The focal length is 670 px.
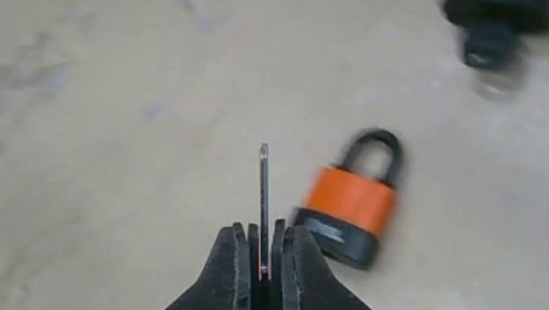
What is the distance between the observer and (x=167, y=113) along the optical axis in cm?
44.7

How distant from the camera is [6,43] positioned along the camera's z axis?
0.57m

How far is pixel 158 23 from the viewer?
0.49m

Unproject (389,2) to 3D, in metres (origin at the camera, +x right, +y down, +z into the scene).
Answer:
(0.069, -0.092, 0.398)

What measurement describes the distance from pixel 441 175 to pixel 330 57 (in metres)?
0.10

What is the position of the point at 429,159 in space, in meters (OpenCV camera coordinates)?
(0.080, 0.002, 0.348)

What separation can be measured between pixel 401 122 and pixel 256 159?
0.09m

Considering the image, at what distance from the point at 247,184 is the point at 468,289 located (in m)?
0.14

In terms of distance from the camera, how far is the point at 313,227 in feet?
1.10

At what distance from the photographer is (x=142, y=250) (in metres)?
0.41

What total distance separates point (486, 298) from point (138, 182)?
0.23 m

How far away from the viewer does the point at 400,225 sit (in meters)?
0.34

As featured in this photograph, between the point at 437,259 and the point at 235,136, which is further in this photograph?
the point at 235,136

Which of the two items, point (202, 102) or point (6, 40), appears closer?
point (202, 102)

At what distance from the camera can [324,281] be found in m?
0.10

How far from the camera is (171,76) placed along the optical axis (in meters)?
0.46

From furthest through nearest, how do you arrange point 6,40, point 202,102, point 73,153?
point 6,40, point 73,153, point 202,102

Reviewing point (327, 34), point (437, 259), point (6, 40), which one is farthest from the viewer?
point (6, 40)

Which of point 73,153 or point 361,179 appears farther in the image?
point 73,153

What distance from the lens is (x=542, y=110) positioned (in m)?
0.33

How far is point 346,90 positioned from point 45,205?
226mm

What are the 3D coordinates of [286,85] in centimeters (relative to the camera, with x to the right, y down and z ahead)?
(0.7, -4.3, 41.0)

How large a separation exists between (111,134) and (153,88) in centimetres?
4.3
